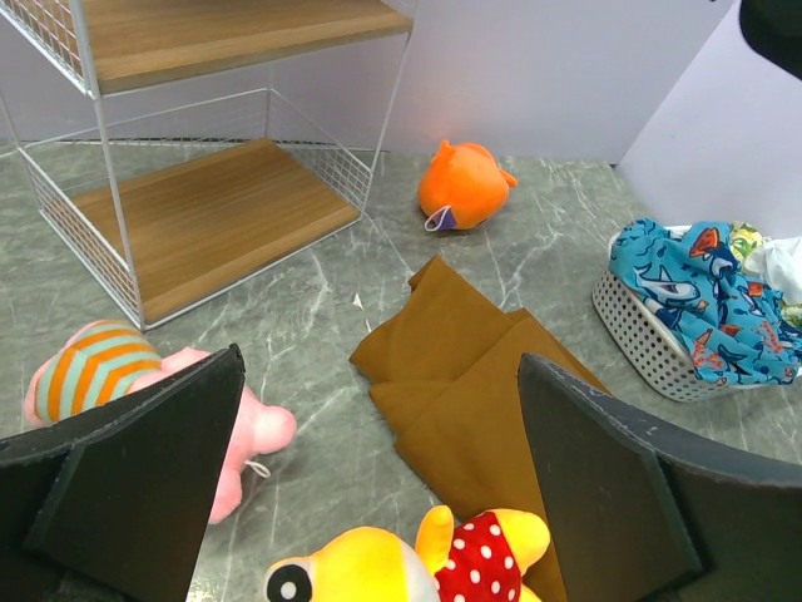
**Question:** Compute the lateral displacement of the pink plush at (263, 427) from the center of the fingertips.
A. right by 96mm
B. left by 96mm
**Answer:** B

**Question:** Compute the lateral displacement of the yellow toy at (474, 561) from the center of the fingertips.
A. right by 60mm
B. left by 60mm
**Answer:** A

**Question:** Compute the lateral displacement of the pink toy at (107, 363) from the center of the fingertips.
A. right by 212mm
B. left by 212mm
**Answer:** B

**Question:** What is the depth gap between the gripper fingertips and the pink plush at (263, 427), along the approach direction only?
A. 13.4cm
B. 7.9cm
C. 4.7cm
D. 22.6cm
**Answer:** B

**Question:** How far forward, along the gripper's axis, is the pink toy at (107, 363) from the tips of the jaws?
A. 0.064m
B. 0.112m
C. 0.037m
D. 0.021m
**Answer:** B

